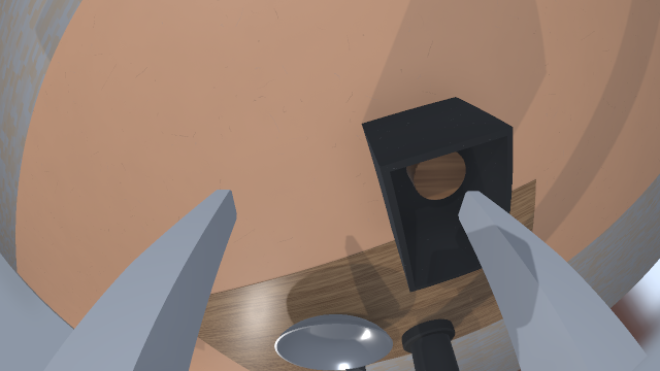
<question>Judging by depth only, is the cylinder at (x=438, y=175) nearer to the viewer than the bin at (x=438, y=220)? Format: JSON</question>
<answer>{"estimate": true}</answer>
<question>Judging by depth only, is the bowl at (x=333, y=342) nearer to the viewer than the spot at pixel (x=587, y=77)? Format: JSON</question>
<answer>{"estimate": false}</answer>
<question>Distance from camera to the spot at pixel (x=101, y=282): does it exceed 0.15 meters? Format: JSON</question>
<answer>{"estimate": true}</answer>
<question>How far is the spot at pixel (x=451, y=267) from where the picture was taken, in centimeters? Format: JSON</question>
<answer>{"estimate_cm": 19}</answer>
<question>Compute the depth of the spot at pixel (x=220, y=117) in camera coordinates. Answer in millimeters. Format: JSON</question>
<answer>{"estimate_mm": 198}</answer>
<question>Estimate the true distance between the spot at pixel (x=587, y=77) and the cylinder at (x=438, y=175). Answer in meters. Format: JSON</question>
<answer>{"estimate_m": 0.22}</answer>
